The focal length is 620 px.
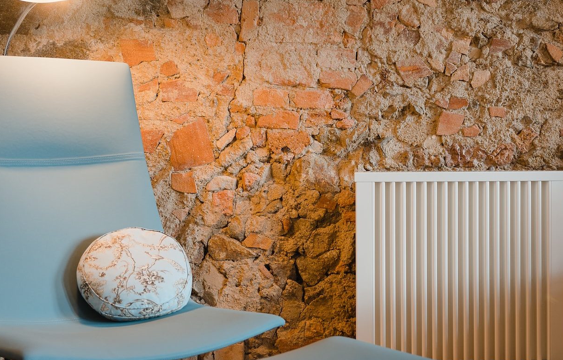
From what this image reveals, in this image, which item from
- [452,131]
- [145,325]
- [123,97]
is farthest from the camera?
[452,131]

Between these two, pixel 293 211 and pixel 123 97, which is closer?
pixel 123 97

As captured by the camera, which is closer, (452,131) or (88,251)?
(88,251)

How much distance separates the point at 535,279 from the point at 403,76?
0.75m

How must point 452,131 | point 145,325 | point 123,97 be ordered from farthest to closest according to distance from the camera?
point 452,131 → point 123,97 → point 145,325

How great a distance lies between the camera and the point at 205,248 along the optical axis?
2044 mm

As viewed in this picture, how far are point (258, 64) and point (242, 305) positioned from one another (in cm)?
79

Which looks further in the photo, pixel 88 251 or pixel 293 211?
pixel 293 211

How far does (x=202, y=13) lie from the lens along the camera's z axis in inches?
80.0

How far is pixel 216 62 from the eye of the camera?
2.03 m

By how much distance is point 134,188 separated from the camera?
158cm

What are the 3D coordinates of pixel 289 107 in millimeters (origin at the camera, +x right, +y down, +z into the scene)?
(26, -234, 2026)

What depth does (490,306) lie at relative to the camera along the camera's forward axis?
184 cm

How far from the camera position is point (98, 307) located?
1.35 meters

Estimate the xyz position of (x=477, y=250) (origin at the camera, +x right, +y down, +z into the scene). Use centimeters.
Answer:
(58, 21, 183)

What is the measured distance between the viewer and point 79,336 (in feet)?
3.89

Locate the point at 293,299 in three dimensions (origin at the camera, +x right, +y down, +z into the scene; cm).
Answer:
(4, 39, 202)

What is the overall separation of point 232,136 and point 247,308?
1.87 ft

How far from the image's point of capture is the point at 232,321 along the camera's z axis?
4.13 feet

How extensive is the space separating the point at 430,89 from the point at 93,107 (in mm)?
1054

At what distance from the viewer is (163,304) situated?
4.46ft

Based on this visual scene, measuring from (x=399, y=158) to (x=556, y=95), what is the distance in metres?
0.53

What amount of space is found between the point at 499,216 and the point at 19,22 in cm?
151
